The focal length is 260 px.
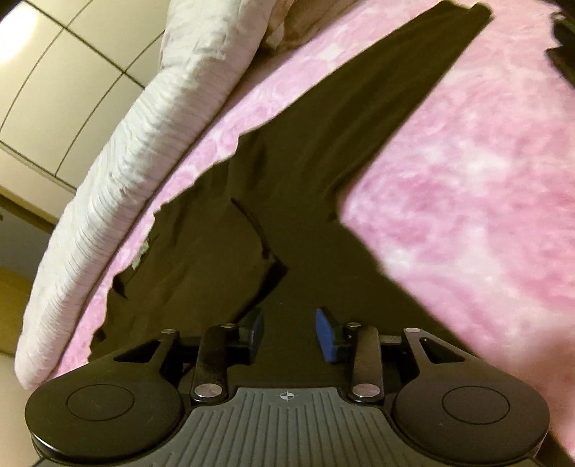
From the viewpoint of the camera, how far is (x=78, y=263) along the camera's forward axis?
0.497m

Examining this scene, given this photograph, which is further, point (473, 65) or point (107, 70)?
point (107, 70)

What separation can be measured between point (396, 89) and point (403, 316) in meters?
0.262

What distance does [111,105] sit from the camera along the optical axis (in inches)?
53.10

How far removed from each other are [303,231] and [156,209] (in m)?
0.349

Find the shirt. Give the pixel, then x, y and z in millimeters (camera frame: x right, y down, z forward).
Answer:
[323, 162], at (49, -98, 283)

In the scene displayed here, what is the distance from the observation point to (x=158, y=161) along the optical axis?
47.4cm

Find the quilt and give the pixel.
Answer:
(144, 144)

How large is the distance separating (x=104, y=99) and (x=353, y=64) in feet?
5.832

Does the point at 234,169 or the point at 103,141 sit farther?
the point at 103,141

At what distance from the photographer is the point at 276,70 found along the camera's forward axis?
440 millimetres

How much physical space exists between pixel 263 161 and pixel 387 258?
0.680ft

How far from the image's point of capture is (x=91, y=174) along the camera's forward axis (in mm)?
630

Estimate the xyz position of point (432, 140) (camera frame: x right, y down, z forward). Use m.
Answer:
(0.149, -0.108, 0.215)

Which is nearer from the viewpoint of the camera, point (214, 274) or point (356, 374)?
point (356, 374)

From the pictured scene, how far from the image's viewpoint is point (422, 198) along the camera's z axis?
8.07 inches

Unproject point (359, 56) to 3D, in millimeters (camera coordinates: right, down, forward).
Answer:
(122, -298, 319)

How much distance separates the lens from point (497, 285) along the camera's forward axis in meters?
0.144

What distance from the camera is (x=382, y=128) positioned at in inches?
10.04
